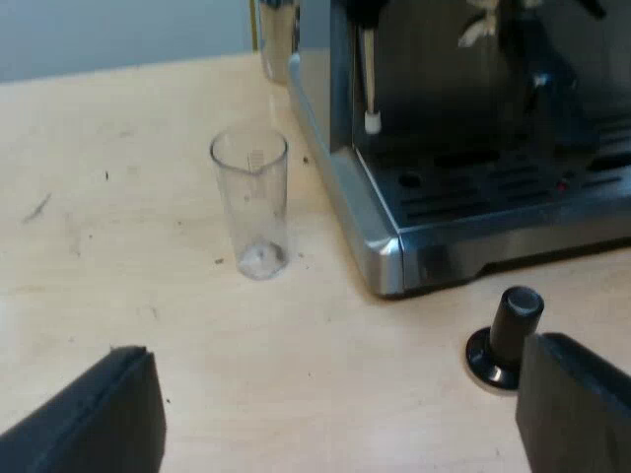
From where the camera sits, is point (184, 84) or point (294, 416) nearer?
point (294, 416)

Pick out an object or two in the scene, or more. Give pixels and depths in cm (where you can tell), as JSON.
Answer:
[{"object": "table", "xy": [118, 197], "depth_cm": 53.4}, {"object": "espresso machine", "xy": [444, 79], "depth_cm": 46.5}, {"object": "tamper", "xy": [508, 335], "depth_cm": 36.7}, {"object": "measuring glass", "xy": [249, 202]}]

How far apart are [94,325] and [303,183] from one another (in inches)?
8.63

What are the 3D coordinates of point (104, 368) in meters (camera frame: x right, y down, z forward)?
(-0.038, 0.020, 0.104)

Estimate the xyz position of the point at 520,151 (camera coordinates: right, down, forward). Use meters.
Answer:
(0.160, -0.082, 0.490)

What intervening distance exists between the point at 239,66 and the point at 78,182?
0.25m

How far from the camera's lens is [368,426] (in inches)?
14.72

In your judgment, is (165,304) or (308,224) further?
(308,224)

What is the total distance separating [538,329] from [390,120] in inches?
7.68

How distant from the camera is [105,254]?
482 millimetres

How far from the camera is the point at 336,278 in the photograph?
1.519 feet

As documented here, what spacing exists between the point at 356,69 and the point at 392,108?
0.04 m

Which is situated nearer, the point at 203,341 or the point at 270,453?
the point at 270,453

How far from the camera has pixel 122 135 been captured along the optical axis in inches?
23.71

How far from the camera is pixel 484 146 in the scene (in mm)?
494

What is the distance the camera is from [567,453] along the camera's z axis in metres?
0.10

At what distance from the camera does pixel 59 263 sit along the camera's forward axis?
47.5cm

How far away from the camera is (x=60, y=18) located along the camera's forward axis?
799 millimetres
